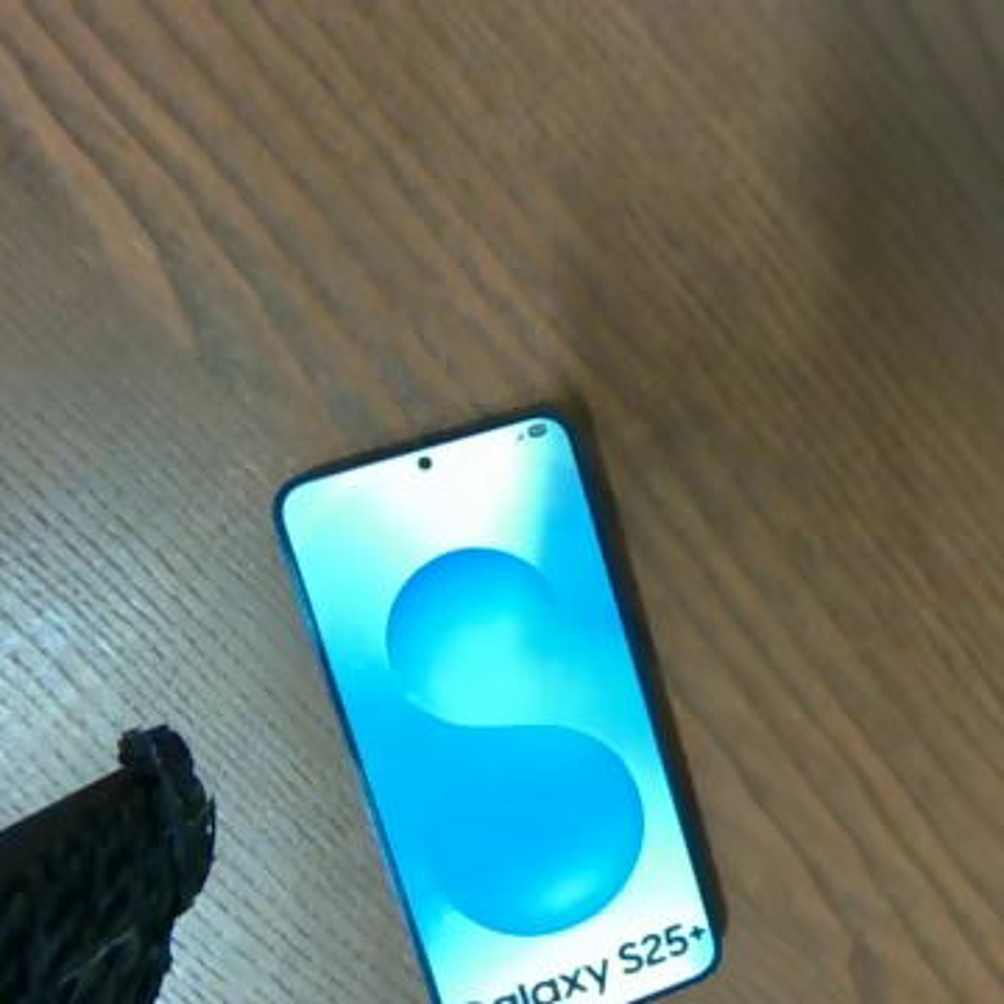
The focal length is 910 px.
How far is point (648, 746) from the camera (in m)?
0.237
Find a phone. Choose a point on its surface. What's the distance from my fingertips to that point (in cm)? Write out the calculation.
Where the fingertips would meet: pixel (622, 824), depth ≈ 9.5 cm
Phone: pixel (467, 598), depth ≈ 22.5 cm
Ahead = object depth − fingertip depth = 22.5 − 9.5 = 13.0 cm
Right of the fingertips ≈ -4.0 cm
Down from the fingertips ≈ -1.0 cm
Distance = √(ahead² + right² + down²) = √(13.0² + (-4.0)² + (-1.0)²) = 13.6 cm
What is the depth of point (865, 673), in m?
0.258
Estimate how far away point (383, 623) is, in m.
0.221
